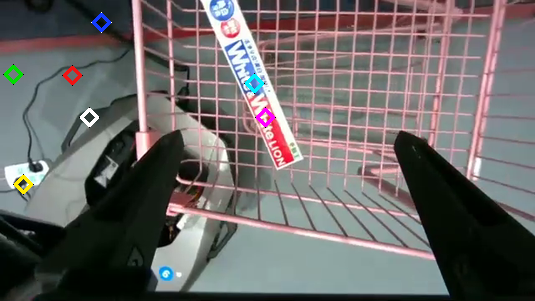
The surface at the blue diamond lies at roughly 80.9 centimeters from the camera.
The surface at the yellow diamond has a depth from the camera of 107.3 centimeters.
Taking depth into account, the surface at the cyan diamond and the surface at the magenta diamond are 4.0 centimeters apart.
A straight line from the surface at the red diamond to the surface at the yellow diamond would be 48.9 centimeters long.
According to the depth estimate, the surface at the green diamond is 102.2 centimeters from the camera.
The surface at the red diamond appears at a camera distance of 99.4 centimeters.
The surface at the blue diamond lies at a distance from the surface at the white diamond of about 28.5 centimeters.
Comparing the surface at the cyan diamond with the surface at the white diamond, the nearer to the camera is the surface at the cyan diamond.
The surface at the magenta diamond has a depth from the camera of 31.1 centimeters.
